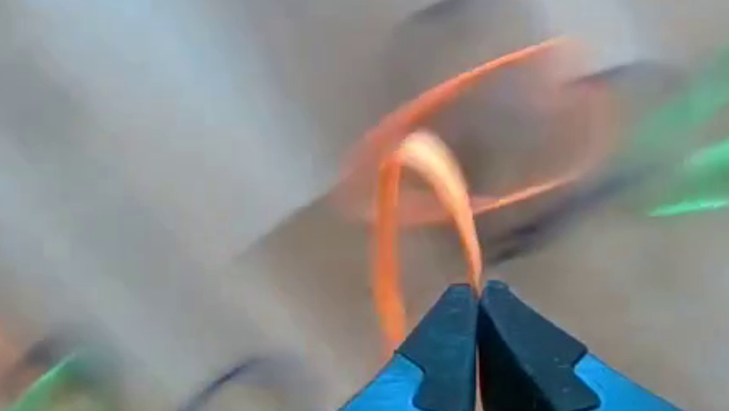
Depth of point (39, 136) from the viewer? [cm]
17.0

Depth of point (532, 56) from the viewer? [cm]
16.0

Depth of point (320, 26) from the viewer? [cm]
16.1

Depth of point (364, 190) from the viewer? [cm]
16.7

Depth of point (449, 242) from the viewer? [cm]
16.9

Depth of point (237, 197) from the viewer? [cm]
17.0

